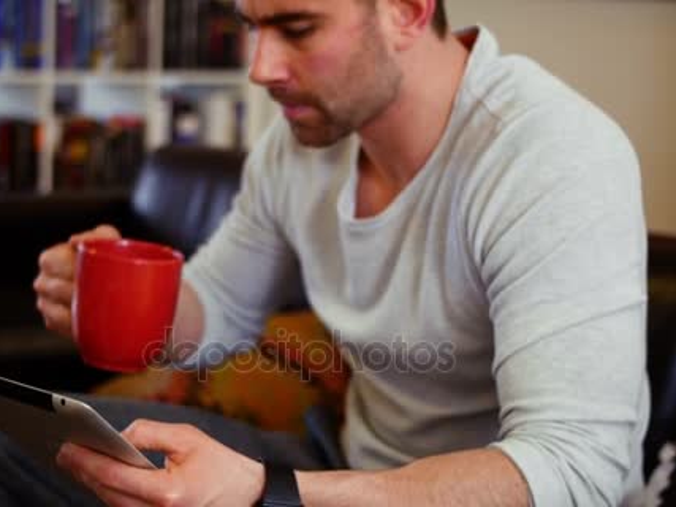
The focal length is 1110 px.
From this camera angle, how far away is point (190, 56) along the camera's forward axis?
11.4ft

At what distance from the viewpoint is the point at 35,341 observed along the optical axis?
1.81 metres

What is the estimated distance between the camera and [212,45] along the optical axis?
346cm

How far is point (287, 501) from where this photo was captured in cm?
86

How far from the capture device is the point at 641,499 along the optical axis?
1.19 meters

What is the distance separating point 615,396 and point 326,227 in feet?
1.60

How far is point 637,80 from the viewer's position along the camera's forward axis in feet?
8.48

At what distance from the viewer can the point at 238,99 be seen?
3548 millimetres

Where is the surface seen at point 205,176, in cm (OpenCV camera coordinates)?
(-28, -16, 237)

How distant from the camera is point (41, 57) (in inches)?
137

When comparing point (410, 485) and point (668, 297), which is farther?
point (668, 297)

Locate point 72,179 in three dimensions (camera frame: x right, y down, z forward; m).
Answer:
(-0.86, -0.24, 3.55)

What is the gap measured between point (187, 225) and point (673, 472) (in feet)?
4.52

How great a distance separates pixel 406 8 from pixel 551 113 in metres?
0.22

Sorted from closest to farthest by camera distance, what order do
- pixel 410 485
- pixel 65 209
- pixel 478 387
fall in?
pixel 410 485 → pixel 478 387 → pixel 65 209

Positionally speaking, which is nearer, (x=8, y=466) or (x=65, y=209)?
(x=8, y=466)

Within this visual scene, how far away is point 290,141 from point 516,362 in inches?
21.3

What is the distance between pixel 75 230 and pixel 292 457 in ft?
4.24

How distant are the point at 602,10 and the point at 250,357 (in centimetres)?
141

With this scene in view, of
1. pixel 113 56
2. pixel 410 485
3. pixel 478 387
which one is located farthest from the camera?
pixel 113 56

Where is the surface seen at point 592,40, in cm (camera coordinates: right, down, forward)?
(60, -50, 265)

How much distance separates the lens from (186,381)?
1.64m

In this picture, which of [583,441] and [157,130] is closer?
[583,441]
